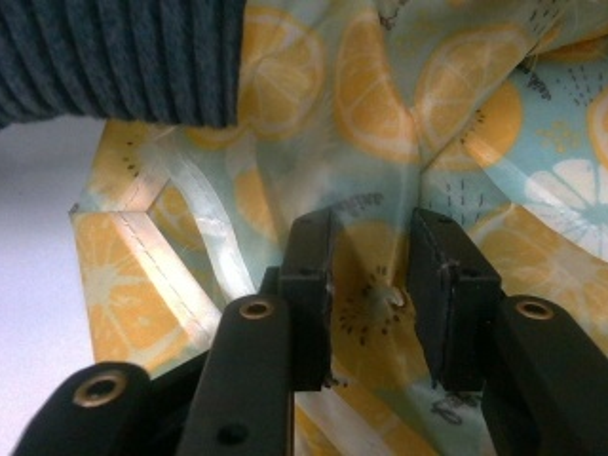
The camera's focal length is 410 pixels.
what depth is point x=567, y=78 at
Use centimeters.
=> 12.9
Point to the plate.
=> Not in the image
Is point x=529, y=223 out past 20 cm from the camera?
=> No
Point x=428, y=200 vs the citrus-print bag at x=593, y=143: is the first one farther from the camera?
=> No
